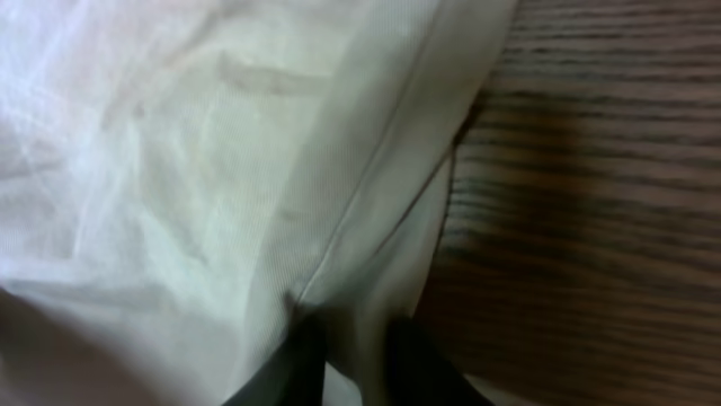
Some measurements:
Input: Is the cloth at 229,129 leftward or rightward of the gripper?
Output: Left
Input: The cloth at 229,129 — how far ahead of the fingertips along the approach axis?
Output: 2.8 centimeters
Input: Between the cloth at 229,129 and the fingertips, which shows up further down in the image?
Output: The fingertips
